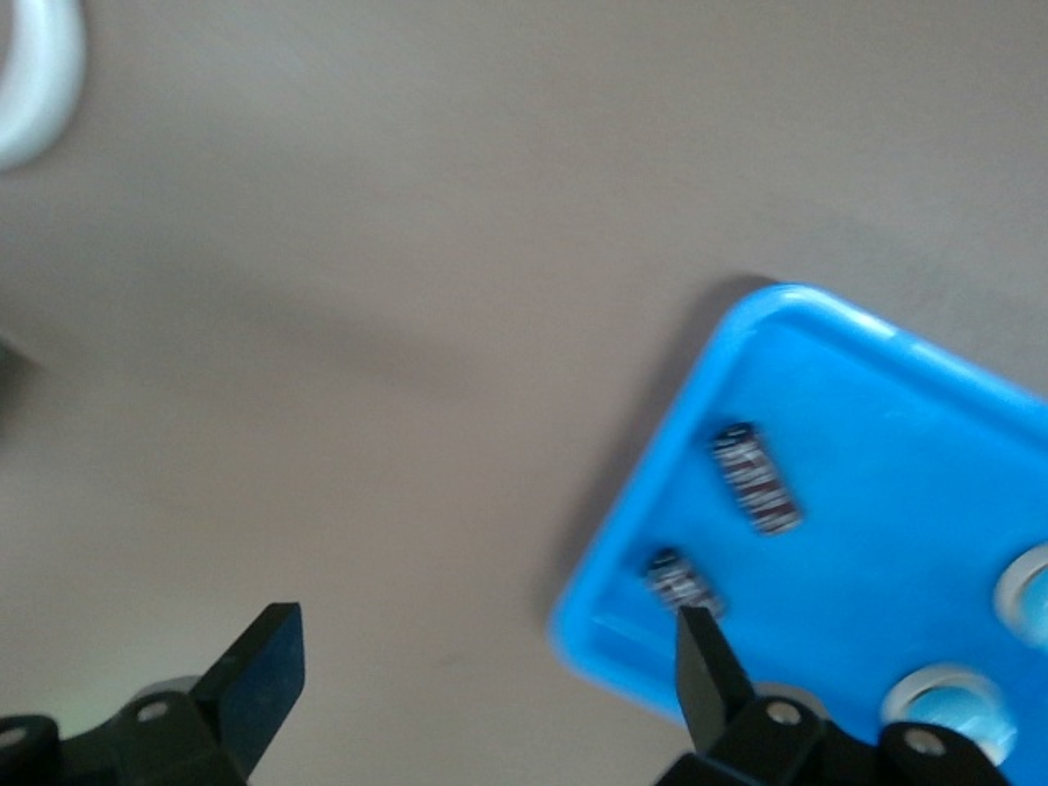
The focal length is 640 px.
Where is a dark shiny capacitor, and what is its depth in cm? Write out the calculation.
Location: (747, 467)
Edge pixels: (725, 428), (783, 531)
Apparent span = √((783 − 725)² + (531 − 428)²) = 118 px
True span ≈ 6.8 cm
Distance from the camera = focal length × true span ÷ apparent span = 640 × 6.8 ÷ 118 = 36.9 cm
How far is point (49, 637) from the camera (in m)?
0.457
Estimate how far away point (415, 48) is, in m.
0.333
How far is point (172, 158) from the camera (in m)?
0.358
